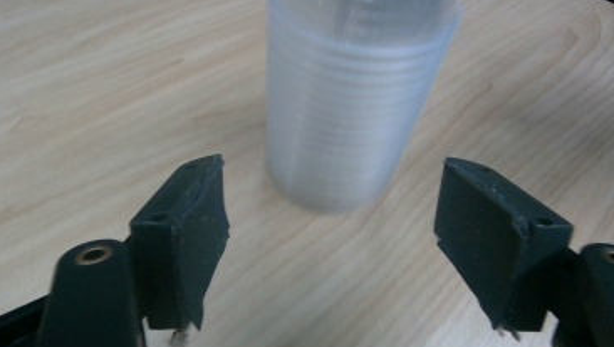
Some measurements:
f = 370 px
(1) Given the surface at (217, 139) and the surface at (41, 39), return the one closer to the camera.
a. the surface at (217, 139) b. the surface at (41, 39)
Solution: a.
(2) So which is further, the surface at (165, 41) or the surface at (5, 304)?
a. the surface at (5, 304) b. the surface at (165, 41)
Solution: b.
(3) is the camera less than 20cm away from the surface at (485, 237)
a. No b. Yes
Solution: b.
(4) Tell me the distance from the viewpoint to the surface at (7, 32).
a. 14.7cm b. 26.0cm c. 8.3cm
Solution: b.
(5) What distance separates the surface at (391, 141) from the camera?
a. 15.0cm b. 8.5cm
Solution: a.
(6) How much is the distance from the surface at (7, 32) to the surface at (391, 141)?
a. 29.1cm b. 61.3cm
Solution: a.
